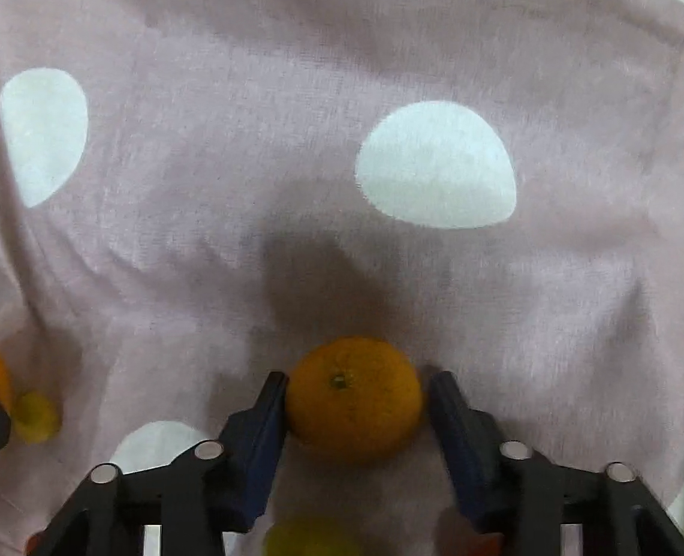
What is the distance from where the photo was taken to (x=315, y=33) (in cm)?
12.8

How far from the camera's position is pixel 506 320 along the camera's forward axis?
0.367ft

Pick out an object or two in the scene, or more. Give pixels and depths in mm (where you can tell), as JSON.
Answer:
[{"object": "small yellow fruit", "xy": [36, 417]}, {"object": "smaller orange", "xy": [354, 399], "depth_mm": 92}]

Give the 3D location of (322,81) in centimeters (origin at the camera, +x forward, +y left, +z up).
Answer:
(14.2, 0.9, 8.4)

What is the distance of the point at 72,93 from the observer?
127mm

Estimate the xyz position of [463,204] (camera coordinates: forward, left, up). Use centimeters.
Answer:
(13.7, -4.7, 2.9)

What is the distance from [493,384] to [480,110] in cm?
11.4

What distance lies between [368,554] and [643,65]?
22.6 centimetres

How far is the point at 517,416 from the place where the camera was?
104 millimetres

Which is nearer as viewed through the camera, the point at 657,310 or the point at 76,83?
the point at 657,310

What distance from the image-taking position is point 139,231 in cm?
13.6

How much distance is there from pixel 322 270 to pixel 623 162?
0.502 ft

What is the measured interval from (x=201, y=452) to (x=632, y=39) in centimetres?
21.5

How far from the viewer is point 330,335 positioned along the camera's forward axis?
12.9cm

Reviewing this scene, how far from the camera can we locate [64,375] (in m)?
0.146

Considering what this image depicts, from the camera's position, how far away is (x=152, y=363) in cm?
14.4
